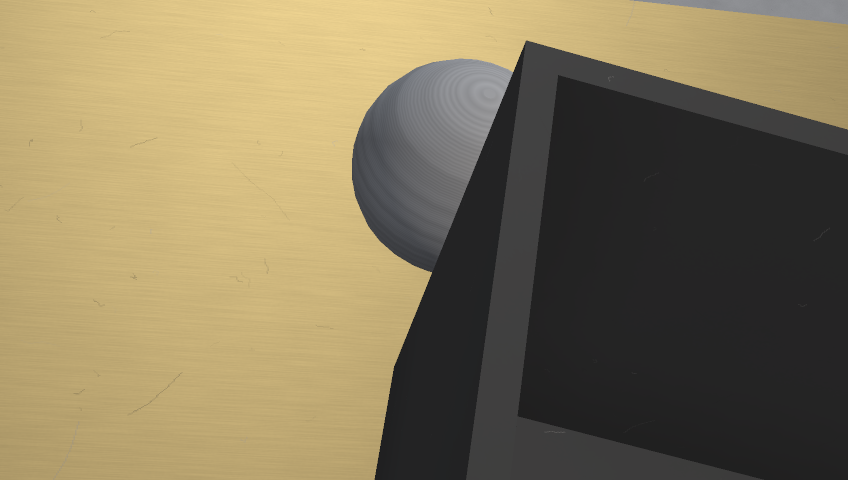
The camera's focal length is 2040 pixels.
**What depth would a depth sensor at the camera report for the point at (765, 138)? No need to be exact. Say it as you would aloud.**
forty-three centimetres

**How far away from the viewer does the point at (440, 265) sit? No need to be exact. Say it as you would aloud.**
forty-eight centimetres

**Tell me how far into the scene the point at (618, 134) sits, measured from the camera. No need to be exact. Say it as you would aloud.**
forty-four centimetres

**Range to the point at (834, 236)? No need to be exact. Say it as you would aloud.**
forty-five centimetres

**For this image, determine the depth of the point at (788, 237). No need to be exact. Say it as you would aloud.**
forty-six centimetres

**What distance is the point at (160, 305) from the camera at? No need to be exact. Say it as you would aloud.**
fifty-two centimetres

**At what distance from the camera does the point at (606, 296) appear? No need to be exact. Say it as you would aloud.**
forty-eight centimetres

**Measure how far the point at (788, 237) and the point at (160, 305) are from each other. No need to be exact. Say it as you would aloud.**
sixteen centimetres

